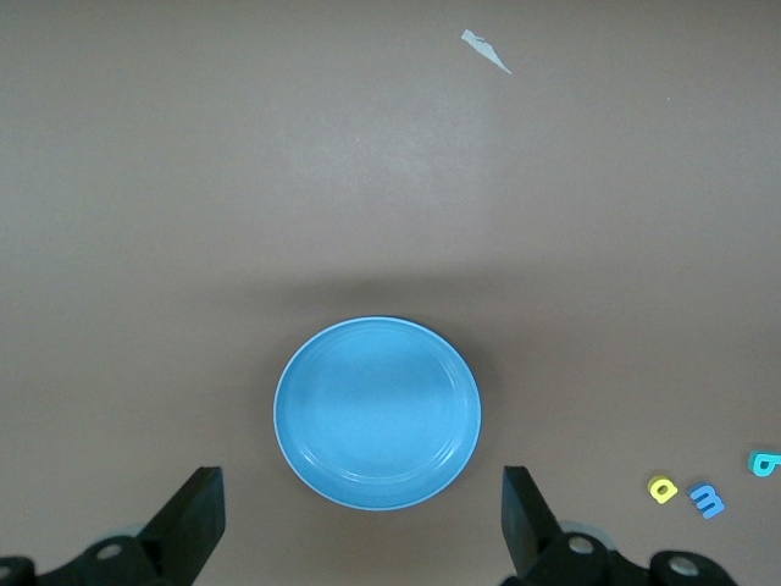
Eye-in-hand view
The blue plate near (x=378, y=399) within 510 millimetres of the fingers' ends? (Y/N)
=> Y
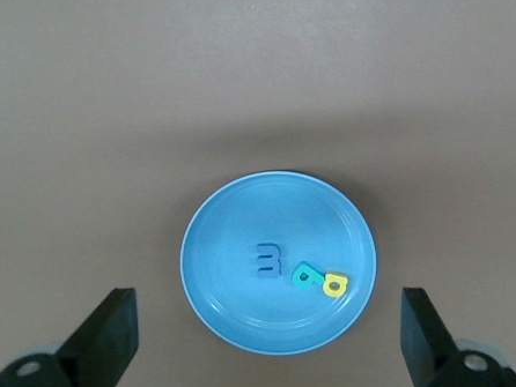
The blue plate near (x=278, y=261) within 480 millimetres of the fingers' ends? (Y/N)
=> Y
